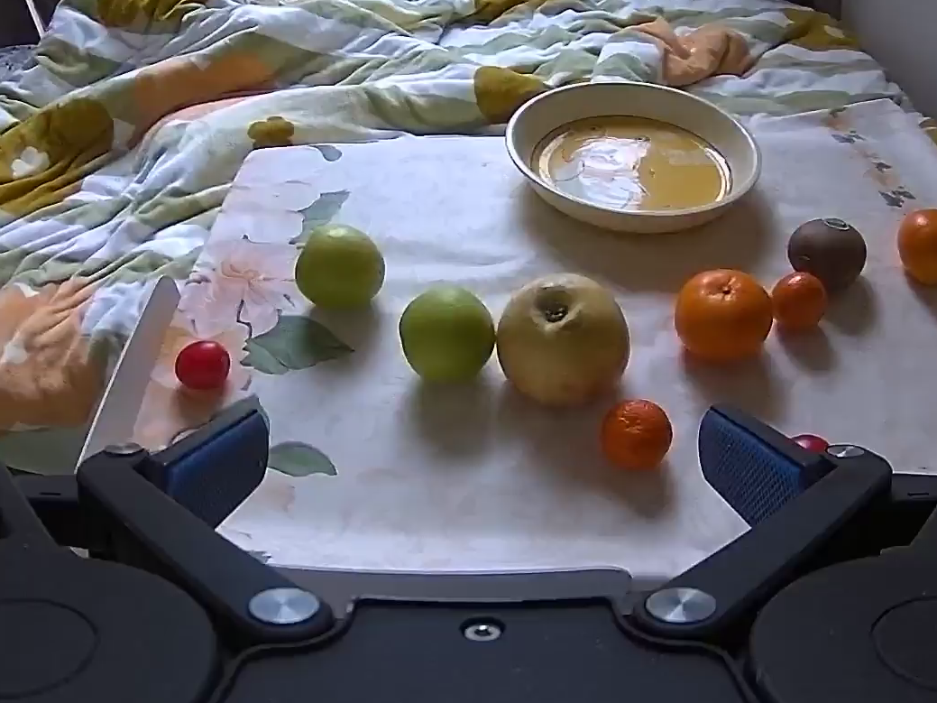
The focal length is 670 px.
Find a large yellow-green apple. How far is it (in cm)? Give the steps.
Pixel: (564, 347)
Endpoints: (532, 281), (591, 399)
Span in pixels = sqrt((591 - 532)^2 + (399 - 281)^2) = 132 px
Actual span: about 6.8 cm
Depth = focal length * actual span / span in pixels = 670 * 6.8 / 132 = 34.5 cm
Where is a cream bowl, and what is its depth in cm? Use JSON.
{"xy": [549, 111], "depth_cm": 55.4}
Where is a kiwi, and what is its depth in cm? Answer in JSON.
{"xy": [830, 250], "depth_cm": 39.7}
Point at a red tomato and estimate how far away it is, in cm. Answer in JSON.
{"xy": [203, 364], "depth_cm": 36.1}
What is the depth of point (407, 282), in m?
0.434
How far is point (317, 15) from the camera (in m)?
1.072
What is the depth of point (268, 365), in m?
0.384
